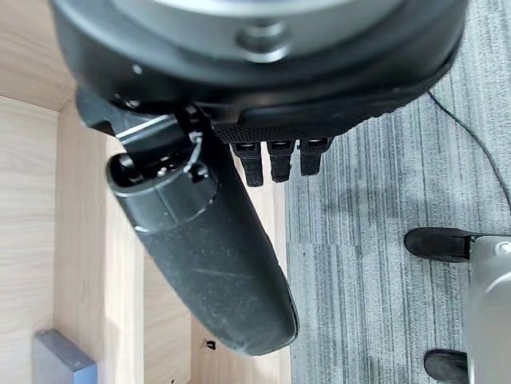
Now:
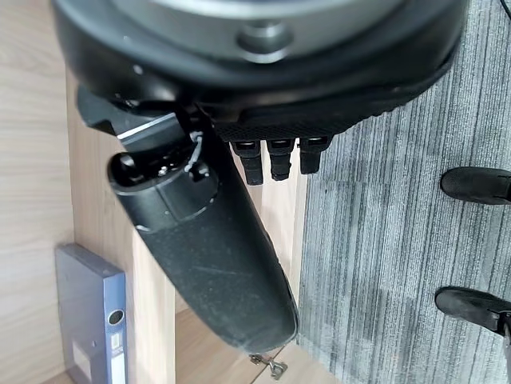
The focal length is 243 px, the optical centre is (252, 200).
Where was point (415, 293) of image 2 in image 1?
[404, 358]
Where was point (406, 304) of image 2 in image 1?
[398, 372]
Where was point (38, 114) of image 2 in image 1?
[29, 208]
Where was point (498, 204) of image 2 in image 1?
[461, 262]
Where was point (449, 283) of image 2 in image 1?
[435, 346]
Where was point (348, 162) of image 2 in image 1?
[320, 225]
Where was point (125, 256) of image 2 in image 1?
[98, 345]
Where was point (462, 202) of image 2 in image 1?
[428, 260]
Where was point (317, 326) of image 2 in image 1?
out of view
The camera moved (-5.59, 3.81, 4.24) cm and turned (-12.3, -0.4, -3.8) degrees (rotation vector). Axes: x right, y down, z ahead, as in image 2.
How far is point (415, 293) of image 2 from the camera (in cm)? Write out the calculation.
Same point in image 1: (404, 358)
Lens distortion: small
Without the rotation = (404, 358) rotated by (12.3, 0.4, 3.8) degrees = (382, 301)
Parallax in x = 382 − 415 = -33 px
Pixels from centre = 382 − 252 = 130 px
Depth = (focal length × move right − pixels from centre × move ahead) ÷ parallax = (243 × (-5.59) − 130 × 4.24) ÷ (-33) = (-1358.37 − 551.2) ÷ (-33) = -1909.57 ÷ (-33) = 57.9 cm
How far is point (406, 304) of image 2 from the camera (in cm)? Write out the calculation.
Same point in image 1: (398, 372)
Lens distortion: small
Without the rotation = (398, 372) rotated by (12.3, 0.4, 3.8) degrees = (374, 311)
Parallax in x = 374 − 406 = -32 px
Pixels from centre = 374 − 252 = 122 px
Depth = (focal length × move right − pixels from centre × move ahead) ÷ parallax = (243 × (-5.59) − 122 × 4.24) ÷ (-32) = (-1358.37 − 517.28) ÷ (-32) = -1875.65 ÷ (-32) = 58.6 cm
